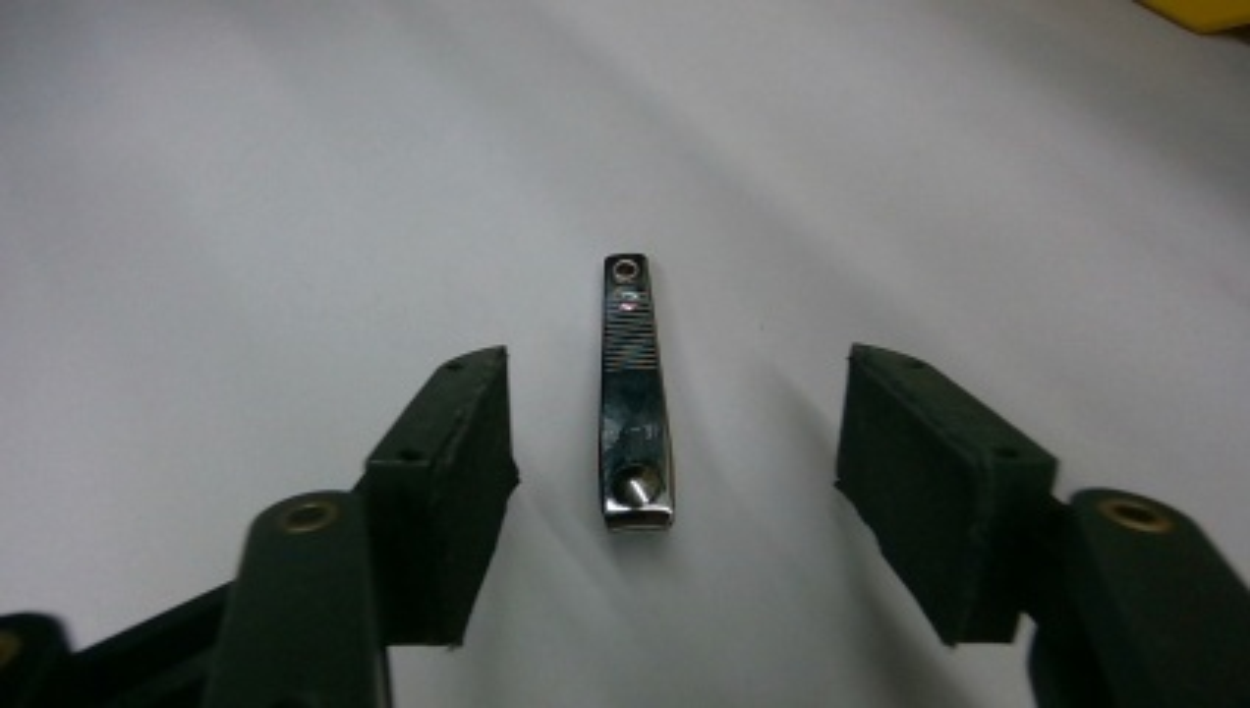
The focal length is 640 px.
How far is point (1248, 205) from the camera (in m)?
0.13
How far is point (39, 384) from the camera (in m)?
0.13
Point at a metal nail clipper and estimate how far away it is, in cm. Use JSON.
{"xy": [635, 399], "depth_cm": 11.1}
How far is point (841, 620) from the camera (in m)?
0.10
